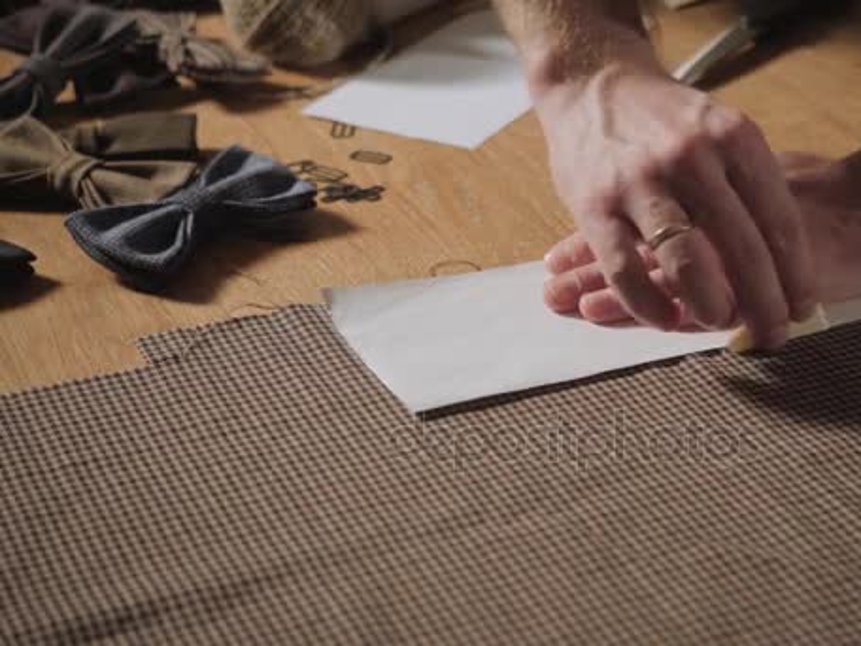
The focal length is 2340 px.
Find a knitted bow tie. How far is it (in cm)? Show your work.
Pixel: (191, 216)
Opposite edges: (87, 254), (310, 184)
Span in the image = √((310 − 87)² + (254 − 184)²) = 234 px
Physical span ≈ 11.2 cm
Distance = focal length × physical span / span in the image = 2340 × 11.2 / 234 = 112.0 cm
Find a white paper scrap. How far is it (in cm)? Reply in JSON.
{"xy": [501, 337], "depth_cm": 105.1}
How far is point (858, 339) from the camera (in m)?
1.046
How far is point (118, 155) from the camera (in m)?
1.203
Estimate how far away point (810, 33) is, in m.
1.356
